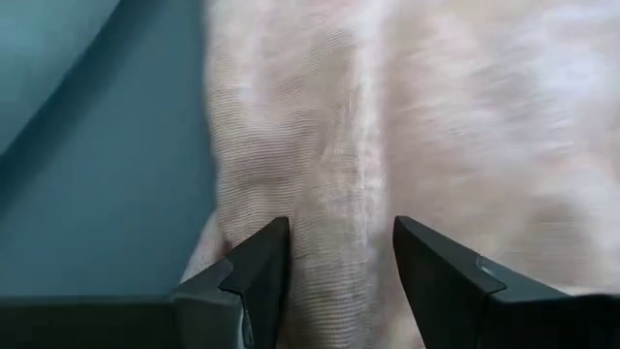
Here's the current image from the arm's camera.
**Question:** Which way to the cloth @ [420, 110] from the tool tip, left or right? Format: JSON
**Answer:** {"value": "right"}

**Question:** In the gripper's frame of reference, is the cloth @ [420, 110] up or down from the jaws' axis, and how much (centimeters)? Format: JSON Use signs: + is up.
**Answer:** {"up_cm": 3.7}

